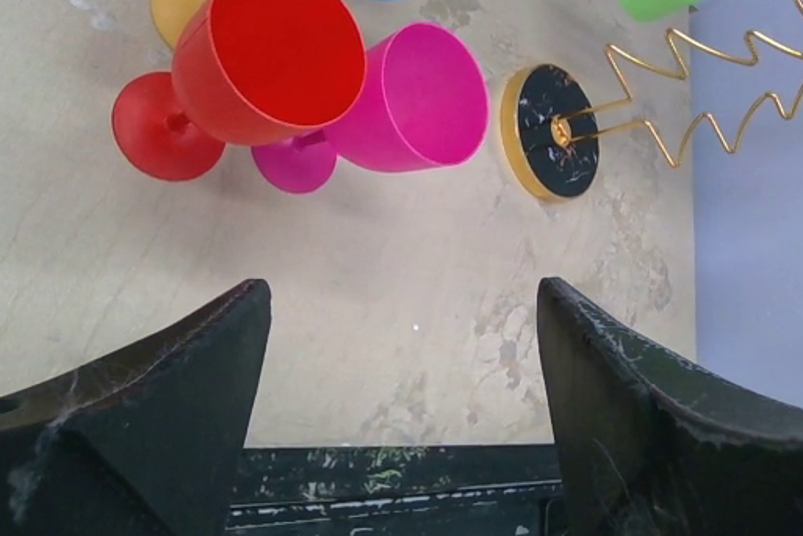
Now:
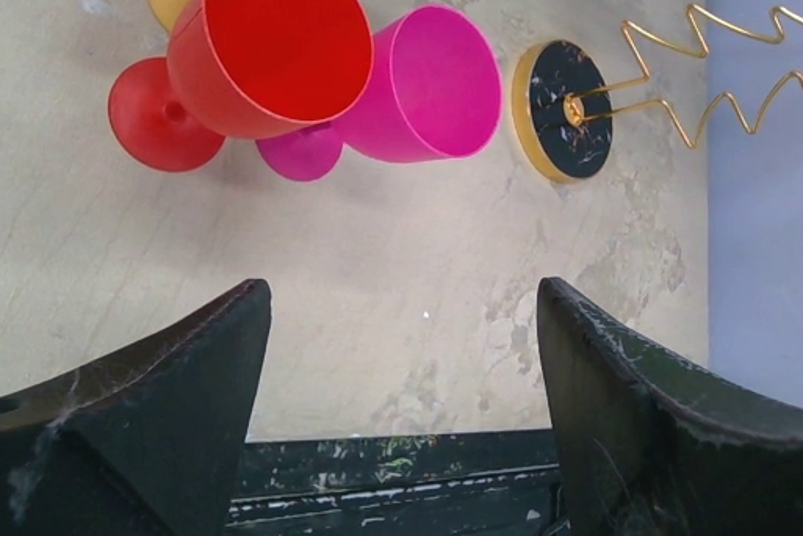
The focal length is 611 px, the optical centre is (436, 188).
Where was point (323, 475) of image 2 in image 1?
[312, 484]
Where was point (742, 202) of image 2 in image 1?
[727, 225]
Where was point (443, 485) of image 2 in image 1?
[432, 497]
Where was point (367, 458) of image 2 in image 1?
[356, 468]
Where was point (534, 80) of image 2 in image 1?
[522, 102]
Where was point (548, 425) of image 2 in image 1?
[539, 437]
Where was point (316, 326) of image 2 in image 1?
[308, 335]
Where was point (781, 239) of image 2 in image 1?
[766, 260]
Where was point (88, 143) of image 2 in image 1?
[92, 151]
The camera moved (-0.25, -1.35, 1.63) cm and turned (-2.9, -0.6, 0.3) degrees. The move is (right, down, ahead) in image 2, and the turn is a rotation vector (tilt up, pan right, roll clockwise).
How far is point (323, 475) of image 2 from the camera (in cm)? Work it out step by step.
Match in image 1: (312, 484)
Lens distortion: small
Corrected for the turn = (312, 484) rotated by (2.9, 0.6, -0.3) degrees = (323, 447)
Disparity in y = 447 - 475 = -28 px
Pixels from centre = 447 - 188 = 259 px
Depth = (focal length * move down - pixels from centre * move ahead) / disparity = (611 * (-1.35) - 259 * 1.63) / (-28) = (-824.85 - 422.17) / (-28) = -1247.02 / (-28) = 44.5 cm
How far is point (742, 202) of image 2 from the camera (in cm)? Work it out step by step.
Match in image 1: (727, 225)
Lens distortion: small
Corrected for the turn = (727, 225) rotated by (2.9, 0.6, -0.3) degrees = (734, 193)
Disparity in y = 193 - 202 = -9 px, too small to triangulate
Depth: about 89.2 cm
